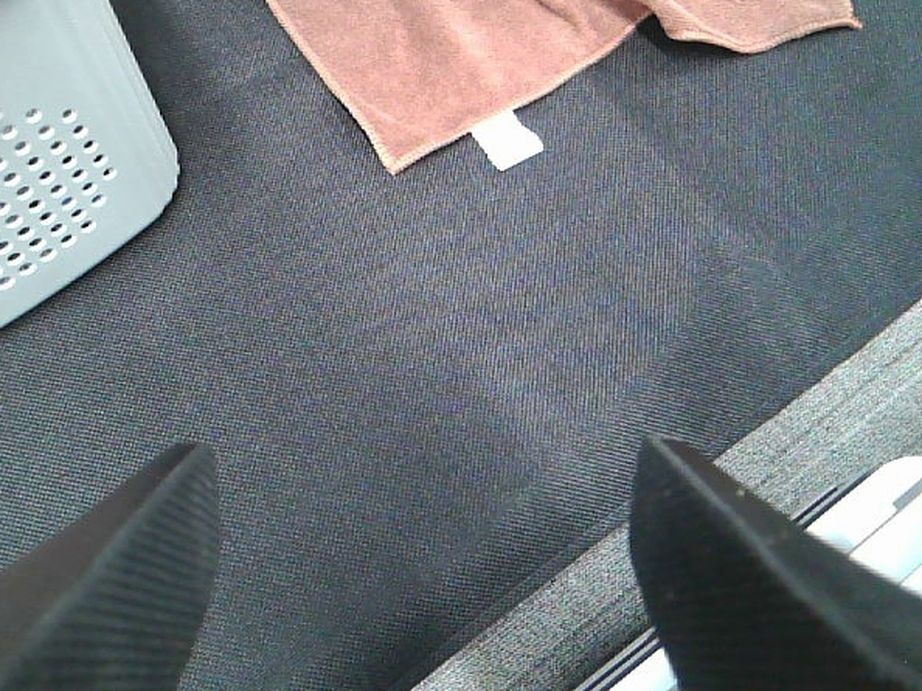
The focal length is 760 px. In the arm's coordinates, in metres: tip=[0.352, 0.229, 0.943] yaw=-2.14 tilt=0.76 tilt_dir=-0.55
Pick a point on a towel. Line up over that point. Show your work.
Towel: at (551, 27)
Going straight down, the gripper lands at: (420, 570)
Offset right in the picture: about 0.073 m
Offset up in the picture: about 0.289 m
Picture right, in the arm's axes = (cos(yaw), sin(yaw)) = (cos(-2.14), sin(-2.14)) = (-0.539, -0.842)
Picture up, in the arm's axes = (-sin(yaw), cos(yaw)) = (0.842, -0.539)
Move = offset right * picture right + offset up * picture up = 0.073 * (-0.539, -0.842) + 0.289 * (0.842, -0.539) = (0.204, -0.217) m
Goal = tip + move = (0.352, 0.229) + (0.204, -0.217) = (0.556, 0.012) m
Length of the move = sqrt(0.204^2 + (-0.217)^2) = 0.298 m
Already lined up (within 0.02 m)? 0.298 >= 0.02, so no
